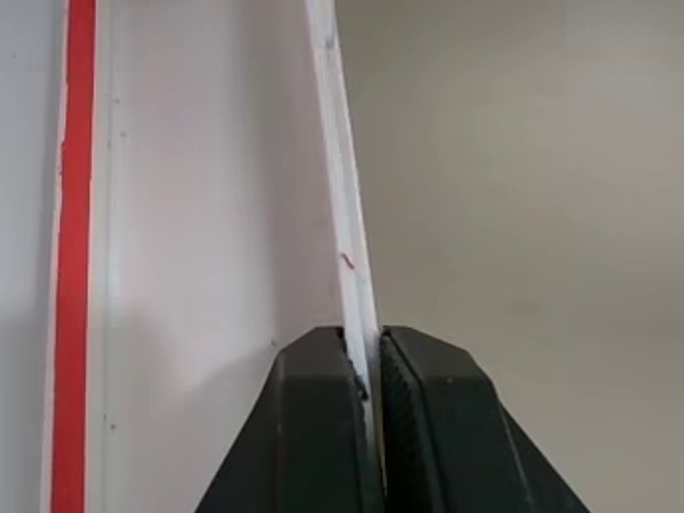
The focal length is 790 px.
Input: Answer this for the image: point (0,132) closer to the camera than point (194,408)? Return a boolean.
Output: False
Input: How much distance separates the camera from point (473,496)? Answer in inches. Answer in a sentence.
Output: Point (473,496) has a depth from the camera of 2.5 inches.
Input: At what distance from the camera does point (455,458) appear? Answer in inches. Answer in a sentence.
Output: The distance between the lens and point (455,458) is 2.6 inches.
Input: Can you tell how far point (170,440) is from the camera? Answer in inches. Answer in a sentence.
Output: The picture puts point (170,440) at a depth of 4.2 inches.
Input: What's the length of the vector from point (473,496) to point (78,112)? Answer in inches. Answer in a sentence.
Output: Taking depth into account, point (473,496) and point (78,112) are 3.7 inches apart.
